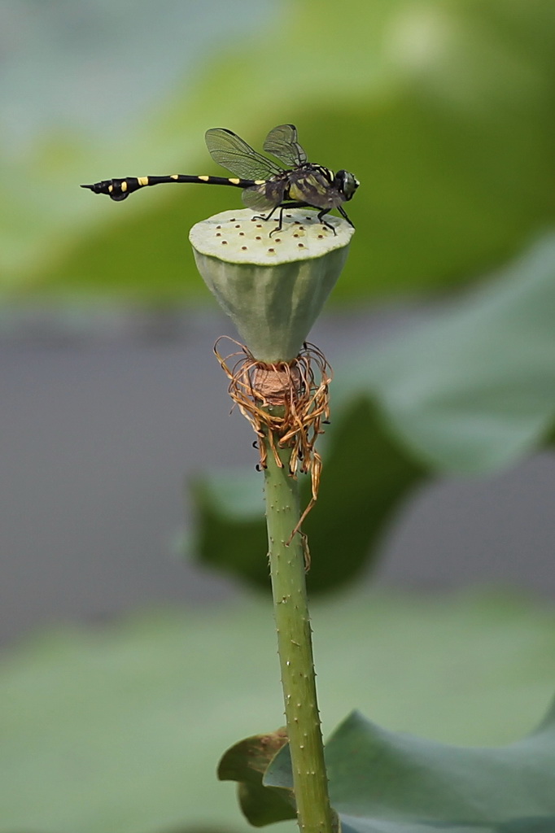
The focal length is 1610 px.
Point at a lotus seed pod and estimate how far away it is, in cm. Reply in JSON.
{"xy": [271, 273], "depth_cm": 39.2}
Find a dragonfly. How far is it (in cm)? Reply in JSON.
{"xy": [258, 176], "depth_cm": 44.5}
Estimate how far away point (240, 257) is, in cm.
39.2
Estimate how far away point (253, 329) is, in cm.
40.1
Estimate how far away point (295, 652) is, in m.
0.40
